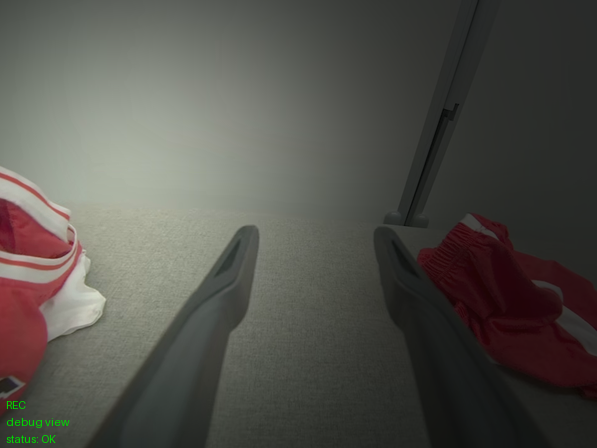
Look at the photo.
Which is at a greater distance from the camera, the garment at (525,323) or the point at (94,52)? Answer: point at (94,52)
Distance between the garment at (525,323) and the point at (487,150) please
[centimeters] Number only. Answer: 52.4
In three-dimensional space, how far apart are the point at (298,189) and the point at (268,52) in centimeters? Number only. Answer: 28.1
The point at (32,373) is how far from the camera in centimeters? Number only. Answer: 18.4
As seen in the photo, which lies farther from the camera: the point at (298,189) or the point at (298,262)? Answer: point at (298,189)
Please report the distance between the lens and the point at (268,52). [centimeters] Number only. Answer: 55.3
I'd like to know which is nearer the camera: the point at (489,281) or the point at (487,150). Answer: point at (489,281)
